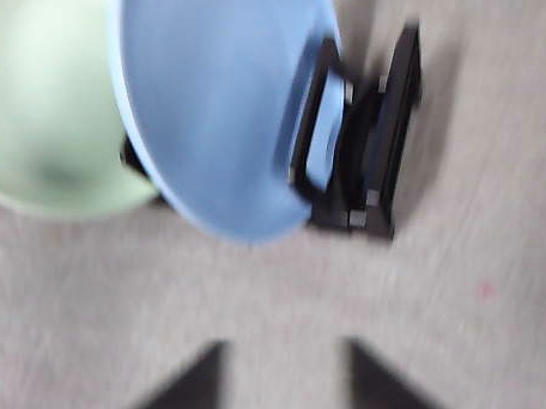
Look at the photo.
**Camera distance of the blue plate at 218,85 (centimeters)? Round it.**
31

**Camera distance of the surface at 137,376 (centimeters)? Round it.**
37

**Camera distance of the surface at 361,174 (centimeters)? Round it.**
36

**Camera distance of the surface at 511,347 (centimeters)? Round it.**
31

